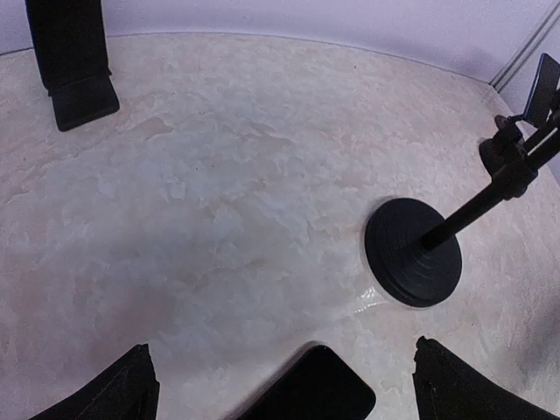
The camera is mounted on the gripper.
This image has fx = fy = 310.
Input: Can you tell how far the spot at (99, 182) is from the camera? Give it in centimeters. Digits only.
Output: 23.6
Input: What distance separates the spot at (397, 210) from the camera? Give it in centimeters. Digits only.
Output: 28.2
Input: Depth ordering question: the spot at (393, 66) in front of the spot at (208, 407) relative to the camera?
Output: no
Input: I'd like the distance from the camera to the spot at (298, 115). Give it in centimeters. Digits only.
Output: 34.0
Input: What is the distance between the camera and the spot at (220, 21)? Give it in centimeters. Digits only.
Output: 40.6
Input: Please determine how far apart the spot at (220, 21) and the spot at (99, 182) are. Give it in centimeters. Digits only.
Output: 32.1
